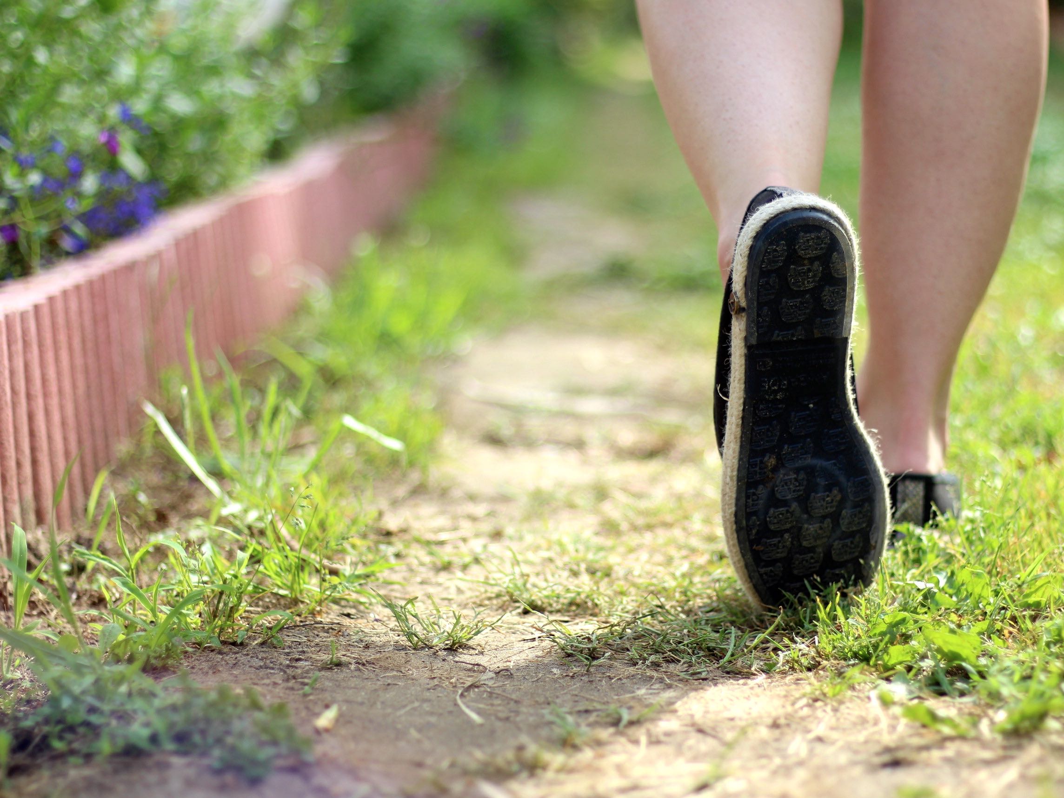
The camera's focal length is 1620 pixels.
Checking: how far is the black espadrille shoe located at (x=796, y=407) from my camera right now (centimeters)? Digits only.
85.9
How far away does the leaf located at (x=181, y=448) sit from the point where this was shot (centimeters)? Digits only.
98.6
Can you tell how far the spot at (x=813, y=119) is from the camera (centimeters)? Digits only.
91.0
